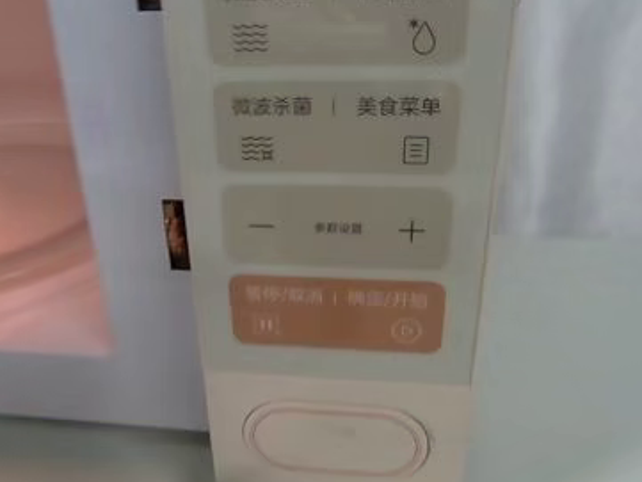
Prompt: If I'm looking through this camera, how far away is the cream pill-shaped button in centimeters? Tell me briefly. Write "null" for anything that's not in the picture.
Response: The camera is separated from the cream pill-shaped button by 21.5 centimetres.

